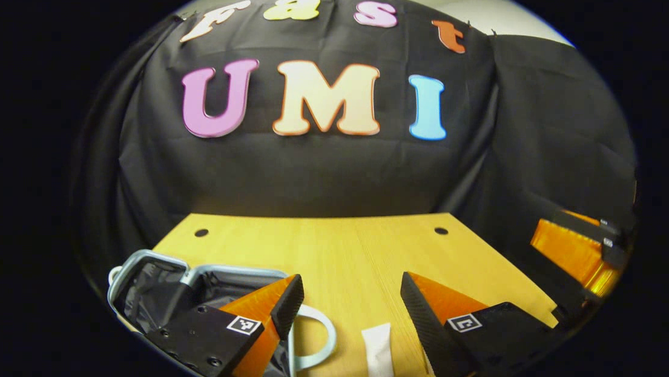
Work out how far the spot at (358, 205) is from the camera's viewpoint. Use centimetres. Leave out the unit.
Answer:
71.8
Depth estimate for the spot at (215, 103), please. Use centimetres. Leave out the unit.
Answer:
51.9
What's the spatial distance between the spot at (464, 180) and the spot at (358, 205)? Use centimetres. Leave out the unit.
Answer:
49.9
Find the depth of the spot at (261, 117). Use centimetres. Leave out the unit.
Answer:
56.6
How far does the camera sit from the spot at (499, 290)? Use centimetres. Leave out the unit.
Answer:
28.6
